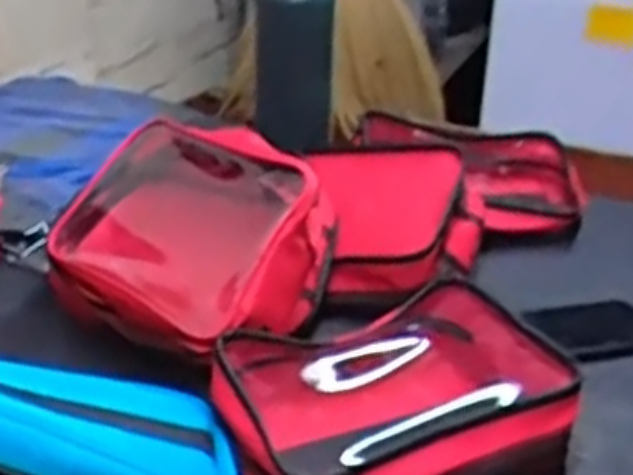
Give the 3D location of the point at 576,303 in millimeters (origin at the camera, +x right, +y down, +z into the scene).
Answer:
(252, 64, 1060)

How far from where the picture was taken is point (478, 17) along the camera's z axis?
2.571 metres

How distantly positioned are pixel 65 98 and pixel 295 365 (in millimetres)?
709

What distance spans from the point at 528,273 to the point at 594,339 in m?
0.150

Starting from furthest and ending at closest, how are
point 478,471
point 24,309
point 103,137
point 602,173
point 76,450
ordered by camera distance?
point 602,173 → point 103,137 → point 24,309 → point 478,471 → point 76,450

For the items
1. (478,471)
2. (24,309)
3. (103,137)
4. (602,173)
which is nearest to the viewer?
(478,471)

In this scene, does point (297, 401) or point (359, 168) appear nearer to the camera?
point (297, 401)

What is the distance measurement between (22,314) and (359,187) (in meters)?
0.359

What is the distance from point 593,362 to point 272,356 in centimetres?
30.9

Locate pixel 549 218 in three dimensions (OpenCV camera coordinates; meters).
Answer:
(0.249, -0.021, 1.161)

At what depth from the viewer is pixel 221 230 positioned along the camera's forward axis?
94.0cm

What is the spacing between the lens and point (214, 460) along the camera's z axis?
71.0 cm

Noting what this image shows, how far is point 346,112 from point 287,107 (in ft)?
2.640

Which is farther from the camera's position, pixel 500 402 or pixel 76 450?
pixel 500 402

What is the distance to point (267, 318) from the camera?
81.1 cm

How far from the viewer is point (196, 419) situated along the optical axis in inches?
30.07

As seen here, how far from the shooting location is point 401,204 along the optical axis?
1006 mm

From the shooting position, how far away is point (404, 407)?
800mm

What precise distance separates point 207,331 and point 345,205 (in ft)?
0.827

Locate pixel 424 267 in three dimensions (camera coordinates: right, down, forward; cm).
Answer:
(9.5, 2.7, 95.0)

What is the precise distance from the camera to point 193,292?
98.9 cm

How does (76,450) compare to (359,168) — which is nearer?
(76,450)

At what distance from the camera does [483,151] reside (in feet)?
4.124
